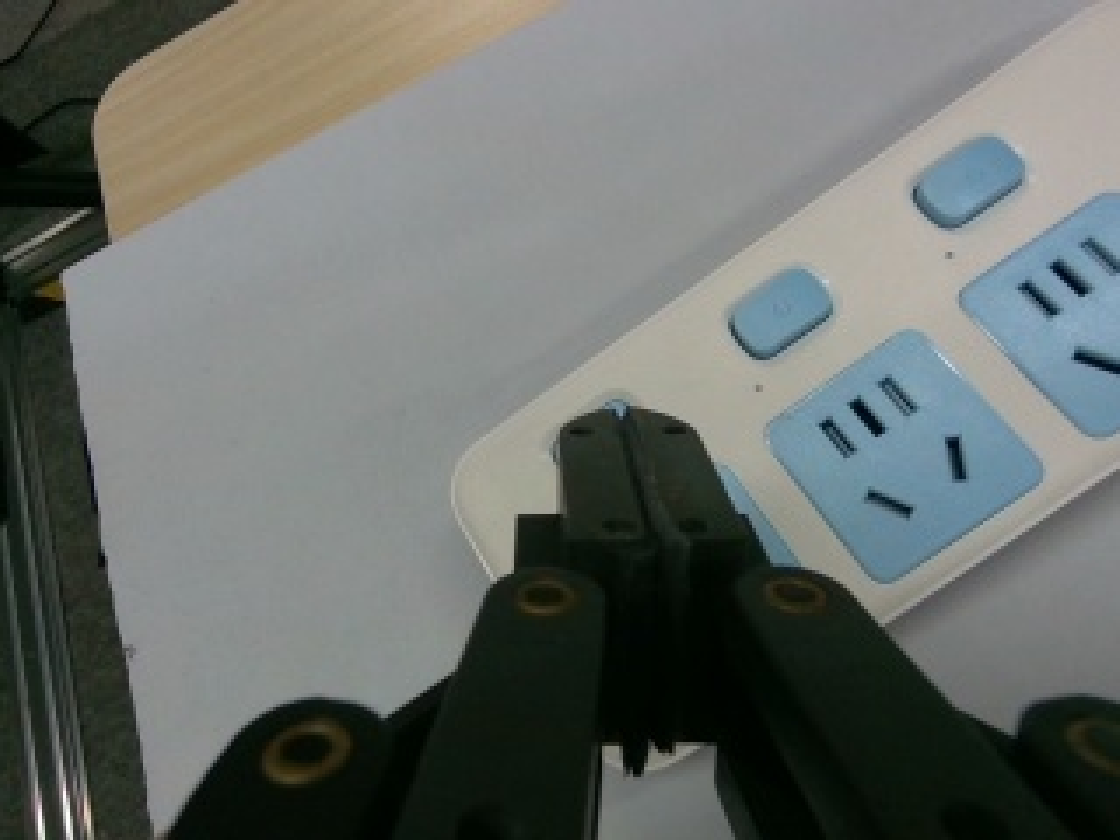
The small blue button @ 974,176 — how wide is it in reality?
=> 0.4 inches.
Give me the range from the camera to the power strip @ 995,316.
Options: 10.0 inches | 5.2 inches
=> 5.2 inches
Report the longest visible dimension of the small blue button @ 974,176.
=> 0.7 inches.
